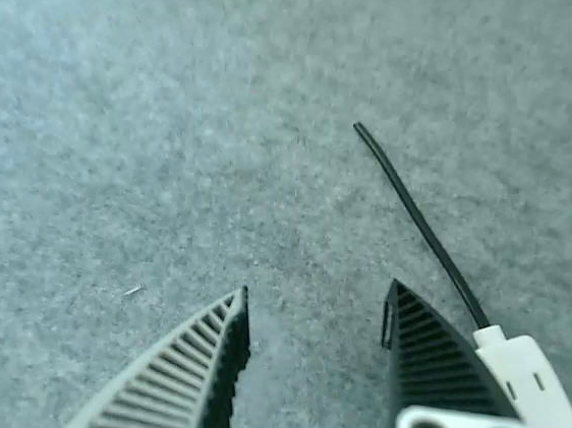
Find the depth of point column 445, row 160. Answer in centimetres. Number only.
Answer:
25.1
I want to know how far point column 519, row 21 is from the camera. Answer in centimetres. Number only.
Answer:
29.7
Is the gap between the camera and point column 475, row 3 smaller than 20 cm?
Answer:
Nope
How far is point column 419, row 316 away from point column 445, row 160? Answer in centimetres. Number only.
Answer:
16.2
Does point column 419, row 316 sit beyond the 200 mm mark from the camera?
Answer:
Nope
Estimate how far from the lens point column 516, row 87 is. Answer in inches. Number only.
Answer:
10.7
